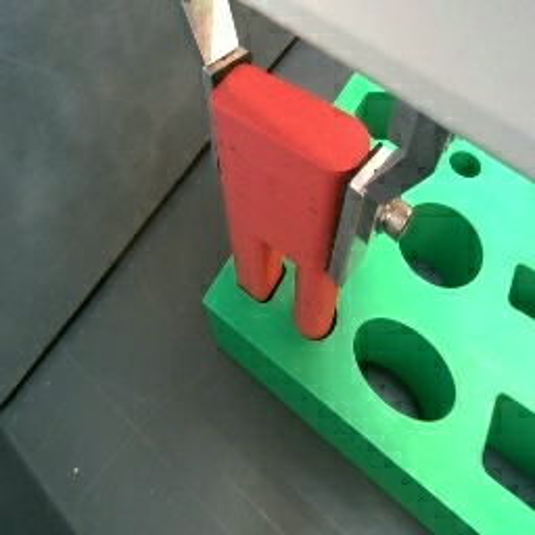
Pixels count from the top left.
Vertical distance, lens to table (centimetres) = 22.7
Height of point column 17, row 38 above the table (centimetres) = 11.4
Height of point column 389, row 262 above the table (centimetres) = 4.9
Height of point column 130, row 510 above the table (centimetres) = 0.0
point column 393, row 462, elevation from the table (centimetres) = 4.7
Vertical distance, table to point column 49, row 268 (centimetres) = 3.1
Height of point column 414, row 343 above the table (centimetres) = 4.0
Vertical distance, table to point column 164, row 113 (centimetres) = 3.7
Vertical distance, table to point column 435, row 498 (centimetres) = 4.7
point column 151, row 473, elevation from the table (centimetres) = 0.0
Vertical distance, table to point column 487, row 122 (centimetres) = 18.4
